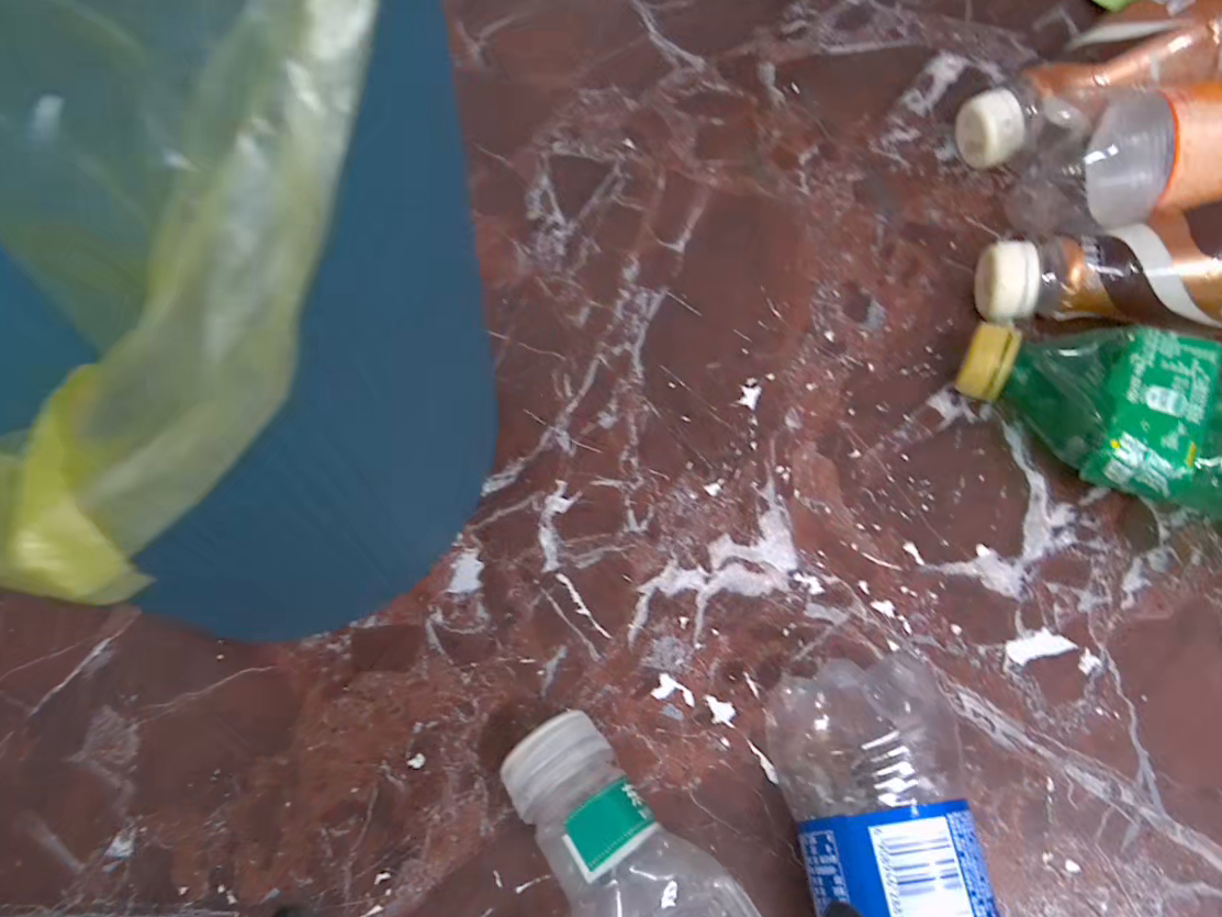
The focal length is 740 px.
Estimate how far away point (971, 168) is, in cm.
39.6
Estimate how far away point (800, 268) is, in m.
0.380
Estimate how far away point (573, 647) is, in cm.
31.8
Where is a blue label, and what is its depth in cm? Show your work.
Position in the image: (893, 863)
Edge pixels: (815, 903), (987, 874)
Apparent size = √((987 − 815)² + (903 − 874)²) = 174 px
Actual size ≈ 5.3 cm
Distance = focal length × actual size / apparent size = 740 × 5.3 / 174 = 22.5 cm
